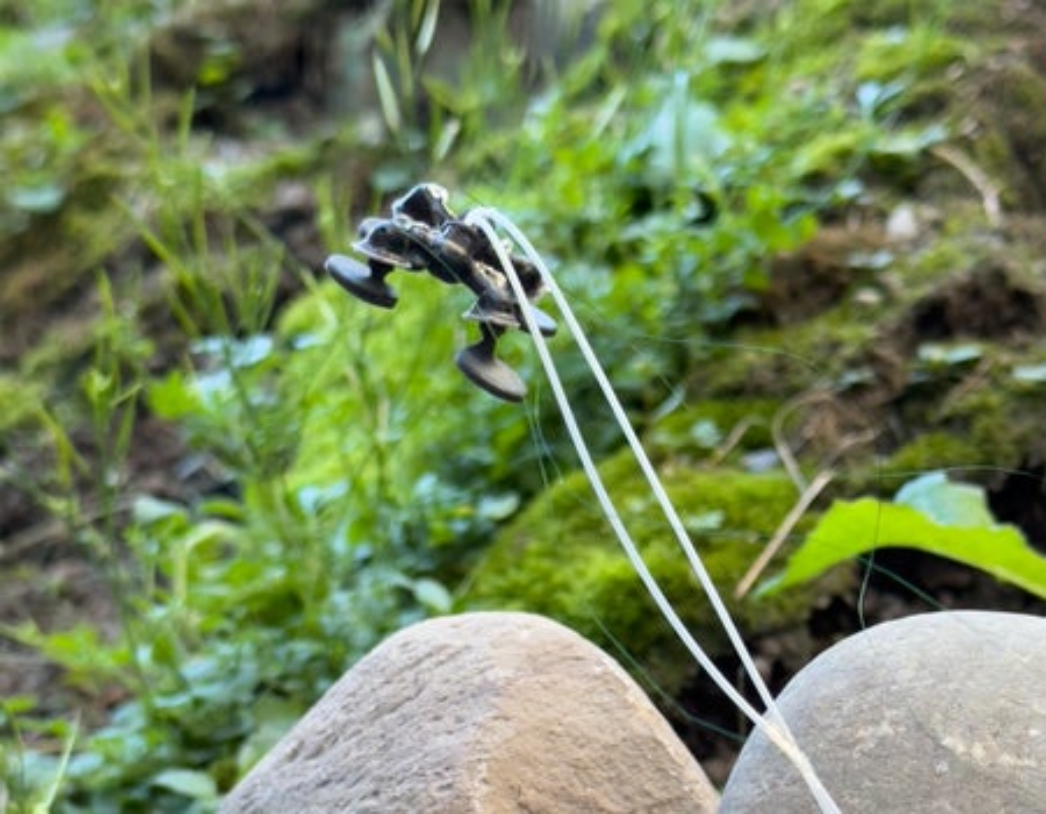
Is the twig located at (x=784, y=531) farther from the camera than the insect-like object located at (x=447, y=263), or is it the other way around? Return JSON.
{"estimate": "twig"}
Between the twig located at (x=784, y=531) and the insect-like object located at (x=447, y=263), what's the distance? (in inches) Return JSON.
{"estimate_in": 5.3}
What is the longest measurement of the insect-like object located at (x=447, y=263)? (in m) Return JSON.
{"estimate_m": 0.035}
